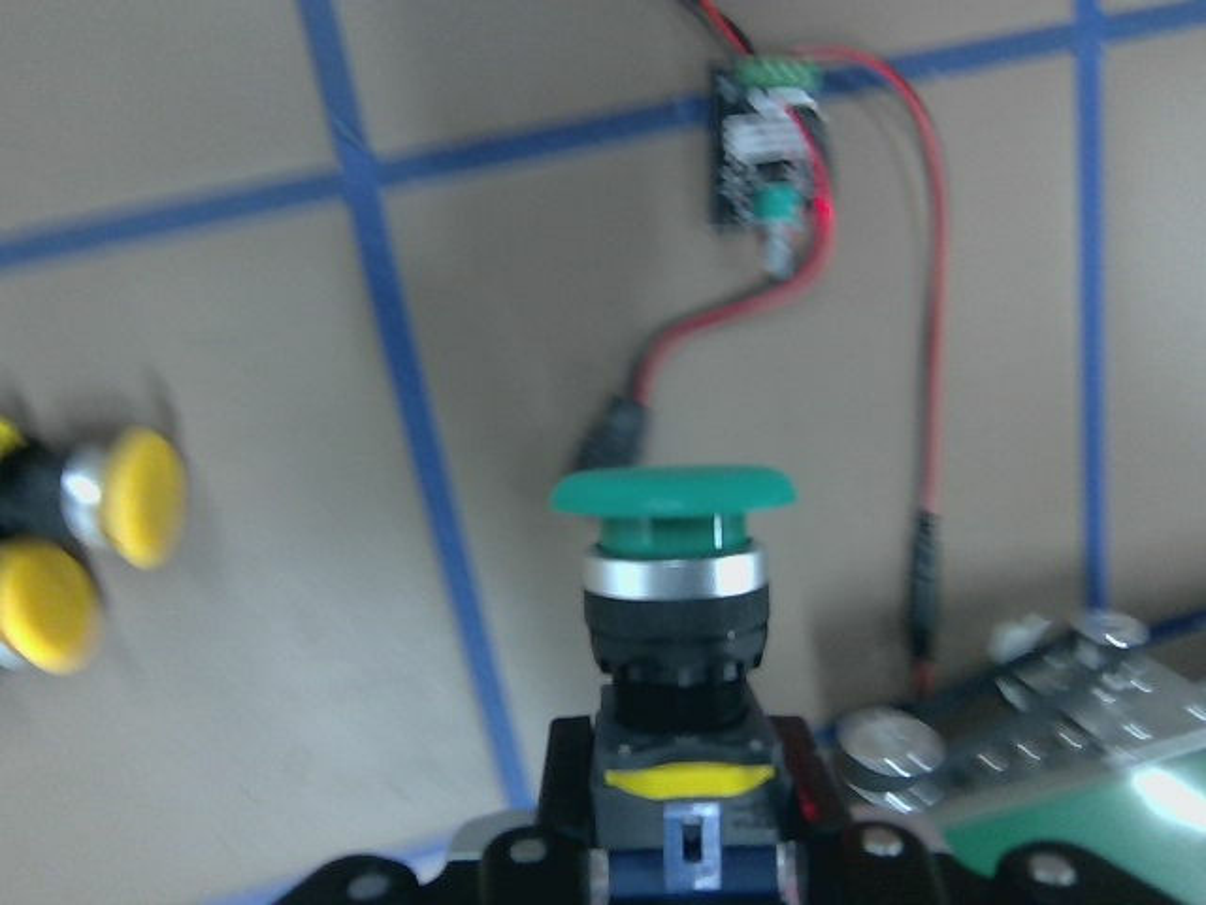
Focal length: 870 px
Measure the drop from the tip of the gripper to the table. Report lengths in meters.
0.163 meters

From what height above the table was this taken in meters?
0.293 meters

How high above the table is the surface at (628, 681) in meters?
0.177 meters

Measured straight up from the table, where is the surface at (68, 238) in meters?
0.000 meters

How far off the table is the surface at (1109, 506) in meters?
0.000 meters

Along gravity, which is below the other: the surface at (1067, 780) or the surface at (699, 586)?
The surface at (1067, 780)

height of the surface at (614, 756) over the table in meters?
0.187 meters

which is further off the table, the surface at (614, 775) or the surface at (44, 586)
The surface at (614, 775)

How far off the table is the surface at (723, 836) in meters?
0.196 meters

